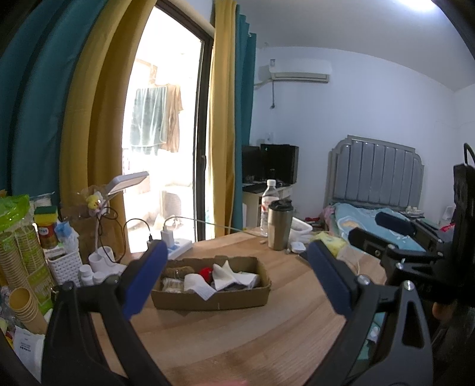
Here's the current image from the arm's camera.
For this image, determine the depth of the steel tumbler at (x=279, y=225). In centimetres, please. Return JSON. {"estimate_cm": 58.6}
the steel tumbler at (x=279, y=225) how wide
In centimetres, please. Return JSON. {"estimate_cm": 8.2}
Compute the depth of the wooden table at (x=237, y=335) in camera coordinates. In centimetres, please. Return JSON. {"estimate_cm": 27.6}
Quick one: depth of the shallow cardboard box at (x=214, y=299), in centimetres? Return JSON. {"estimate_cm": 32.5}
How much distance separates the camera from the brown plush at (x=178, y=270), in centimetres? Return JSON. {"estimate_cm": 39.9}
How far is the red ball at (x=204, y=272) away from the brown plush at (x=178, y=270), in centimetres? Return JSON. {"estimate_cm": 6.5}
